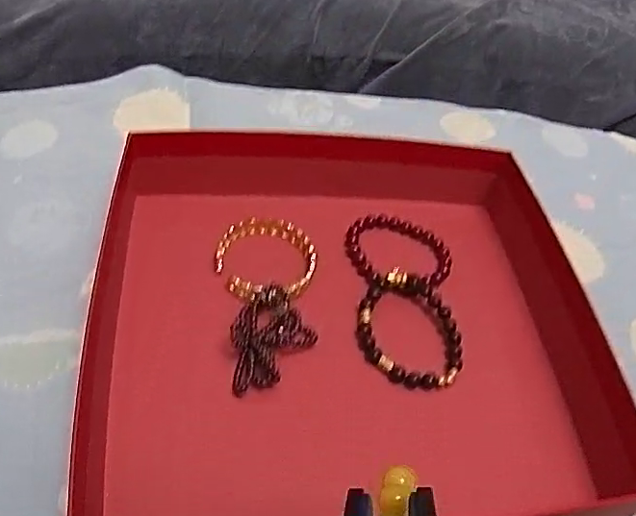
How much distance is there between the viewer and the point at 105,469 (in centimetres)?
23.7

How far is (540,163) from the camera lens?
18.41 inches

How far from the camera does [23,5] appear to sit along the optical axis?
0.756 metres

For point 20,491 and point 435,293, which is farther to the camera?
point 435,293

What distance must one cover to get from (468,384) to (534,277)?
0.085m

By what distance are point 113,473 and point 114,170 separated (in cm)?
21.8

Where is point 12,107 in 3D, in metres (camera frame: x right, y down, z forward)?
(-0.251, -0.131, 0.431)

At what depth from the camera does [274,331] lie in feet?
0.978

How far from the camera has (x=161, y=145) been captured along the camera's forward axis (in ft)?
1.122

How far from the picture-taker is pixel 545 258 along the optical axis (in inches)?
12.85

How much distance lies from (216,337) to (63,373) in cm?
8.0

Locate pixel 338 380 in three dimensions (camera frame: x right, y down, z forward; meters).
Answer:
(0.010, 0.061, 0.288)

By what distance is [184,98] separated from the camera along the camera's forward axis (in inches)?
17.94

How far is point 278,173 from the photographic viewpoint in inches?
14.52

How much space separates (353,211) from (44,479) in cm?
24.2

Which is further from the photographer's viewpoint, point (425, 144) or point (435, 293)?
point (425, 144)

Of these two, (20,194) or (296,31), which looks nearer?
(20,194)

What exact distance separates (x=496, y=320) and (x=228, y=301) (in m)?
0.152

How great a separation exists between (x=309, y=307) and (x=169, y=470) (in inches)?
4.66

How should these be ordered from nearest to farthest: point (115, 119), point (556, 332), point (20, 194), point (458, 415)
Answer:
point (458, 415)
point (556, 332)
point (20, 194)
point (115, 119)

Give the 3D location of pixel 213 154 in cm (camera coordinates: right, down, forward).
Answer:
(-6.4, -6.4, 35.2)

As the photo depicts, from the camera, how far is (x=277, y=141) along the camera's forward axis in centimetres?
35.2

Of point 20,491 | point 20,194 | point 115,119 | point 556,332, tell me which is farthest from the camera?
point 115,119
